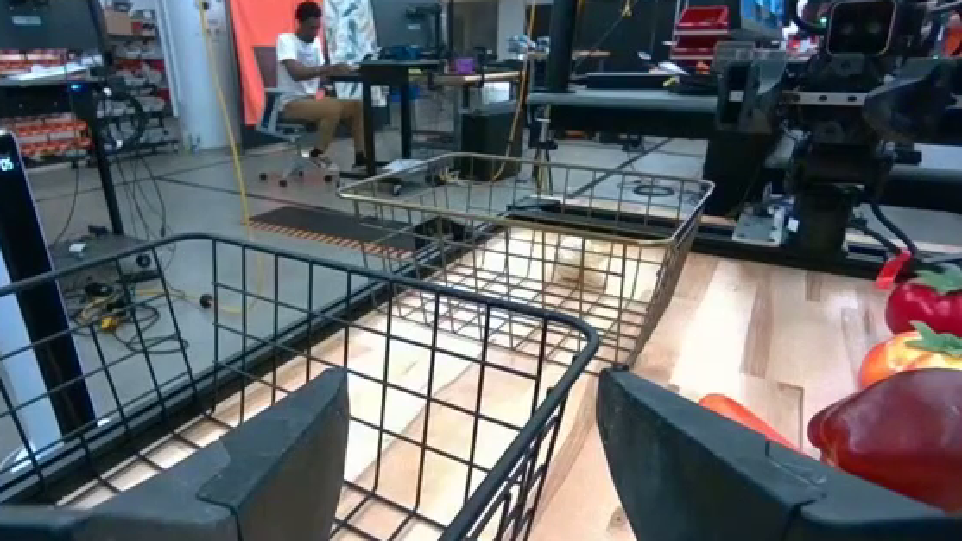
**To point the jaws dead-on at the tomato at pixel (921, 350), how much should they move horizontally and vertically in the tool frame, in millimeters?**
It's 296 mm to the right and 94 mm down.

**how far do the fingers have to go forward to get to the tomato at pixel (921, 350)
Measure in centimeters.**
Around 21.4 cm forward.

